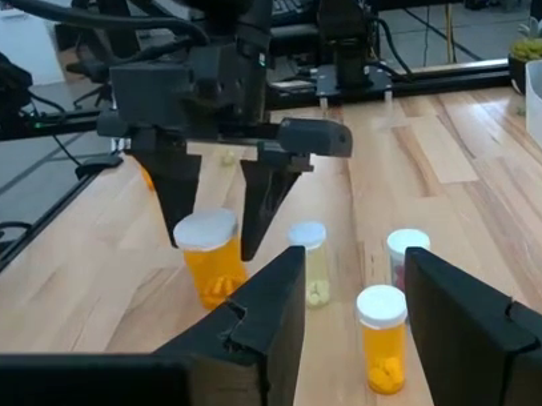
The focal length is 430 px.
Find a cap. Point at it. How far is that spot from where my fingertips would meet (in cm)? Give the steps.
Where the fingertips would meet: pixel (362, 260), depth ~ 10.9 cm
Cap: pixel (207, 229), depth ~ 30.4 cm
Forward = object depth - fingertip depth = 30.4 - 10.9 = 19.5 cm
Right of the fingertips ~ -9.1 cm
Down from the fingertips ~ 1.2 cm
Total distance = sqrt(forward**2 + right**2 + down**2) = sqrt(19.5**2 + (-9.1)**2 + 1.2**2) = 21.6 cm
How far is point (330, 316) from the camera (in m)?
0.298
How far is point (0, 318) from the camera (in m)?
0.328
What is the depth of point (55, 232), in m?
0.442
